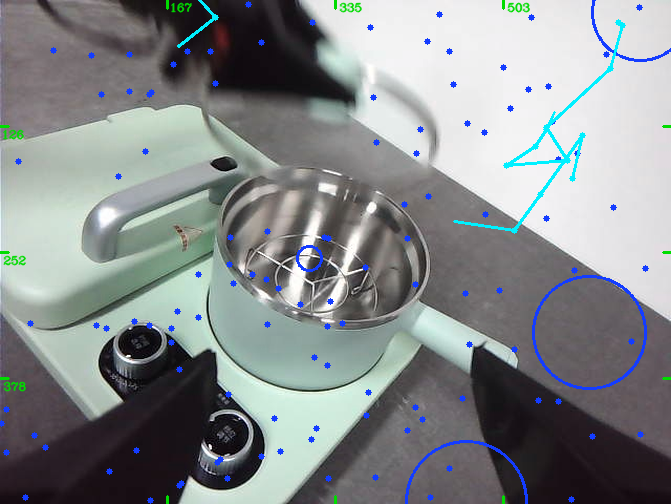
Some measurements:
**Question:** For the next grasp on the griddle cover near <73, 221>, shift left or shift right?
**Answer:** Easy: left.

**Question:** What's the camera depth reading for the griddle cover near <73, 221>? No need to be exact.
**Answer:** 14 inches from the camera.

